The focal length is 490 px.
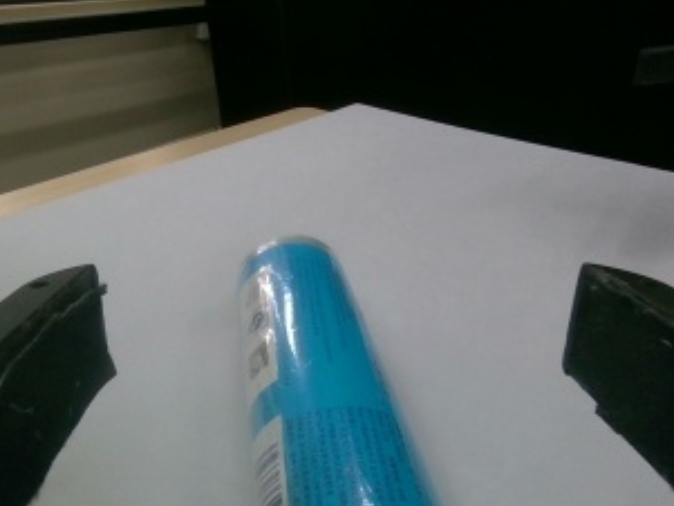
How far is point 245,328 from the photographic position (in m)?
0.221

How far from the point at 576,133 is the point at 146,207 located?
2.265ft

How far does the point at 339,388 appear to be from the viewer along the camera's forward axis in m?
0.173

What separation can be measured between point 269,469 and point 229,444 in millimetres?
64

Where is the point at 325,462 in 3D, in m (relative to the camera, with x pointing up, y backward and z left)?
(-0.064, -0.148, 0.004)

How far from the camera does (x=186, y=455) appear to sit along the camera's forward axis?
0.206 meters

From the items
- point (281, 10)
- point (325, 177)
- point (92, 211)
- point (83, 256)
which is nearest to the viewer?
point (83, 256)

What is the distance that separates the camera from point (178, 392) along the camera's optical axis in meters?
0.235

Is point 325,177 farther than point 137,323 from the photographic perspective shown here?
Yes

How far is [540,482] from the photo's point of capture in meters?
0.212

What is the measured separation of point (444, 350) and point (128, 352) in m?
0.174

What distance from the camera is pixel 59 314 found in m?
0.071

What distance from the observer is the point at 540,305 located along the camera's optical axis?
318 millimetres

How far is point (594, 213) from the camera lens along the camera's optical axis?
1.431ft

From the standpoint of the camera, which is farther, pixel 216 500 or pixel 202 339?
pixel 202 339

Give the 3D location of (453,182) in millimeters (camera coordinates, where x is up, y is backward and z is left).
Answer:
(68, -480, -110)

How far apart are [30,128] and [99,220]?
4.186ft

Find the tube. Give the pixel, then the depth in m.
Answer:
(316, 363), 0.183 m
